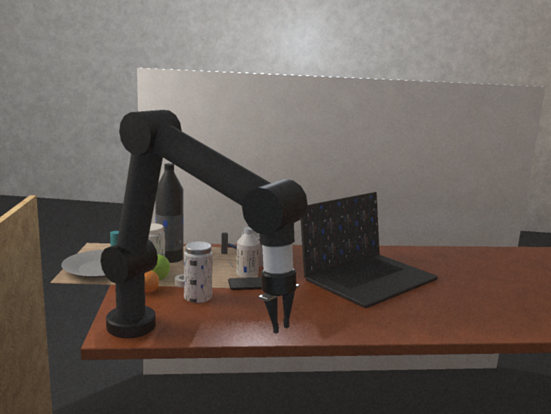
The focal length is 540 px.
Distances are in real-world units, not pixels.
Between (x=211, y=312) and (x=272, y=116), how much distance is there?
0.994 metres

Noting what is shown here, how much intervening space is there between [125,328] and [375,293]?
696 millimetres

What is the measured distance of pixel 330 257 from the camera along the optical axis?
5.522ft

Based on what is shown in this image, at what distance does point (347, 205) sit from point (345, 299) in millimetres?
343

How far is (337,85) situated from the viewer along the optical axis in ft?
7.016

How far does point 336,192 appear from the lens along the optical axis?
7.406 feet

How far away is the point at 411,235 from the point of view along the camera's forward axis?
92.40 inches

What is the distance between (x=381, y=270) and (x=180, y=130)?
87.7 cm

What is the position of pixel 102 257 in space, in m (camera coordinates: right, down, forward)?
(-0.397, 0.114, 1.227)

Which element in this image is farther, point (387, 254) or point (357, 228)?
point (387, 254)

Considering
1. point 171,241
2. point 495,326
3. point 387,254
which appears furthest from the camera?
point 387,254

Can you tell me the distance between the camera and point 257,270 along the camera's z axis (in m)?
1.643

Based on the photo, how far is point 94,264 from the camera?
1.656m

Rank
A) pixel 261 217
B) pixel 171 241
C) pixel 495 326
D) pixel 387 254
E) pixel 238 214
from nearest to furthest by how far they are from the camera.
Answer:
pixel 261 217 < pixel 495 326 < pixel 171 241 < pixel 387 254 < pixel 238 214

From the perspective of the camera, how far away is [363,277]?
163.3 cm

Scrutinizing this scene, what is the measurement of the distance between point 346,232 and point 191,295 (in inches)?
22.30

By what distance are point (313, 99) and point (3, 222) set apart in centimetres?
121.2

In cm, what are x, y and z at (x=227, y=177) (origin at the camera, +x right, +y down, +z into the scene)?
(-9.1, -5.6, 102.0)

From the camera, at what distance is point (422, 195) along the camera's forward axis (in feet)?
7.554

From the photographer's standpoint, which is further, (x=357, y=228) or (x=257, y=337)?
(x=357, y=228)

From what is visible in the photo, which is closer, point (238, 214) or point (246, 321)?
point (246, 321)

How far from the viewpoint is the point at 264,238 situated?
1.002 metres

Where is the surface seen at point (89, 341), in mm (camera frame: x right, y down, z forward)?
(-425, 307, 1226)
